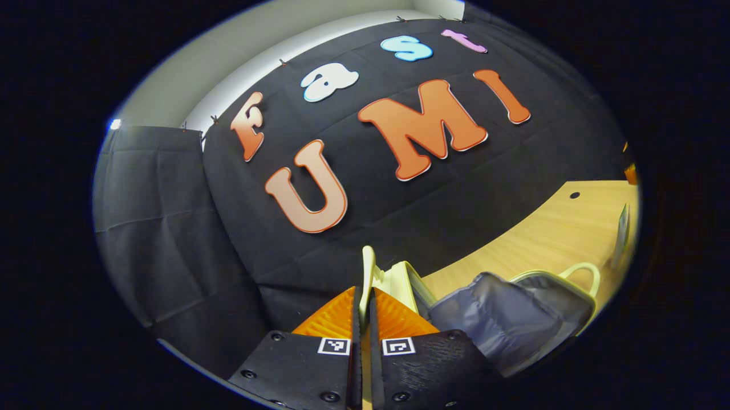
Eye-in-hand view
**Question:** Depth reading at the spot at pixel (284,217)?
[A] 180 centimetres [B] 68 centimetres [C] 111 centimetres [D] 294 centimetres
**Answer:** B

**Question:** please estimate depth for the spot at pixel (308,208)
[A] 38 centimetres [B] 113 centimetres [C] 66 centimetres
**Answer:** C

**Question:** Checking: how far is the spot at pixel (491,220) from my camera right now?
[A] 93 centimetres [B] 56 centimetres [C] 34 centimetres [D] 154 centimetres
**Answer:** B

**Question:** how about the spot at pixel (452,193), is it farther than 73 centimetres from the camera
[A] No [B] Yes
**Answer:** A

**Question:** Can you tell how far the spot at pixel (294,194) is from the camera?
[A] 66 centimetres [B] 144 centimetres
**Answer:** A

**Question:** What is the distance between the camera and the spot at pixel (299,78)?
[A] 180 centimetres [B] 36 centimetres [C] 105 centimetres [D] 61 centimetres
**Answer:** D

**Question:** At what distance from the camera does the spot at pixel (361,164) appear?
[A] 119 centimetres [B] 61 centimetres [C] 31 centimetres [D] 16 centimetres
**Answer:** B

